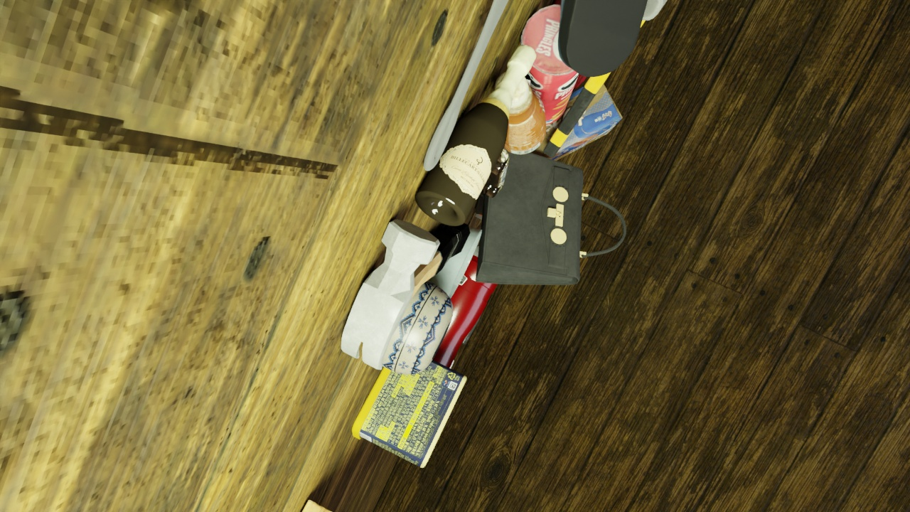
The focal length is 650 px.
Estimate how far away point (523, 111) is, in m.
0.661
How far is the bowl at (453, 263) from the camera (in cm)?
85.0
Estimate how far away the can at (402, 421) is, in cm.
87.3
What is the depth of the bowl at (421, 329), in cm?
73.4
